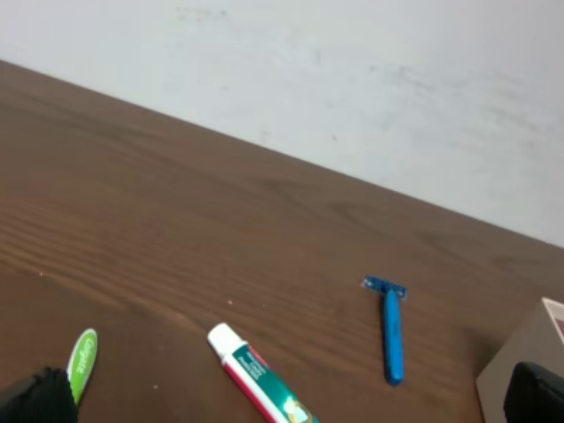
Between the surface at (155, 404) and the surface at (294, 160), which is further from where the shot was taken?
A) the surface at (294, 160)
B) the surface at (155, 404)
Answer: A
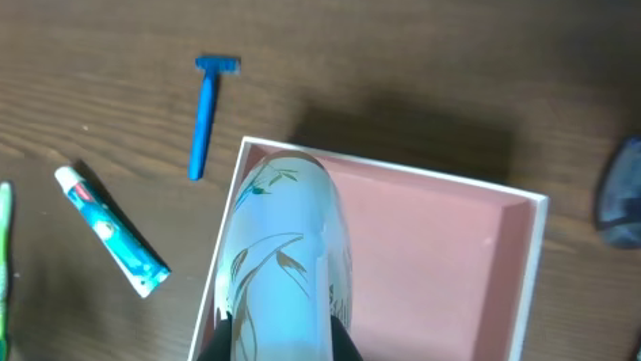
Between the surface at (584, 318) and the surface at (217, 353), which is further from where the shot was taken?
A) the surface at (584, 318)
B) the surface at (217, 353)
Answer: A
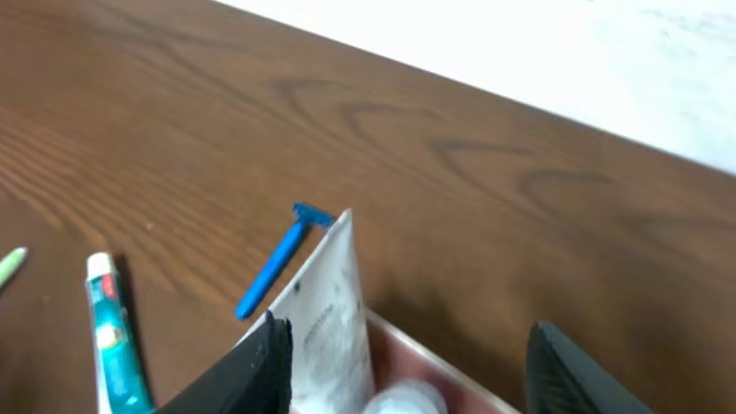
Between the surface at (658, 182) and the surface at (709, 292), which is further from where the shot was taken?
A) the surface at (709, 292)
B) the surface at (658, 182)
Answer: B
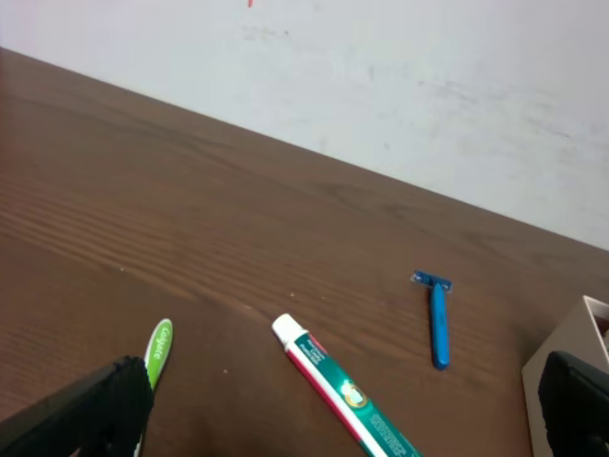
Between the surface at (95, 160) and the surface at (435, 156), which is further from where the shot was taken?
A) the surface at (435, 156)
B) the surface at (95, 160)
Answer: A
